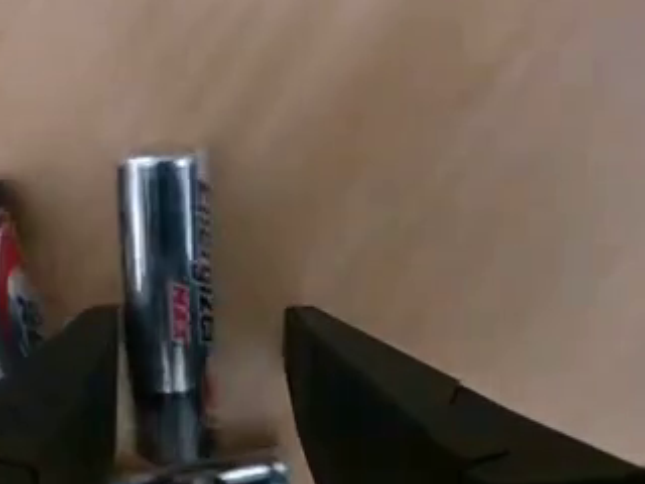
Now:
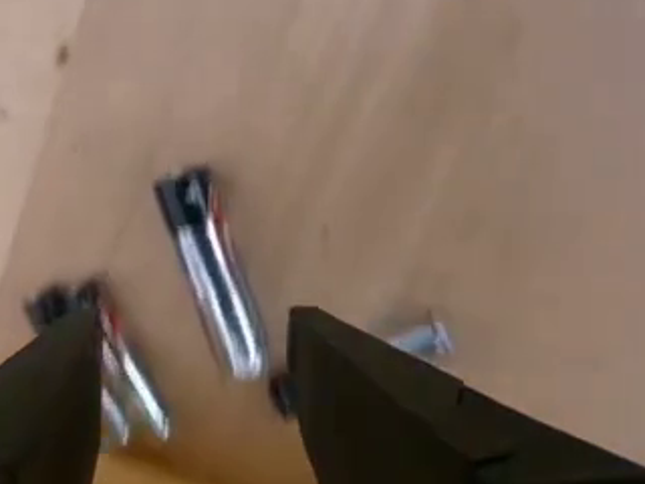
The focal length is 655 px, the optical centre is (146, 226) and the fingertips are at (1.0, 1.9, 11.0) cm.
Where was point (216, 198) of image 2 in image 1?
[6, 230]
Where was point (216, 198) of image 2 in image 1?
[6, 230]
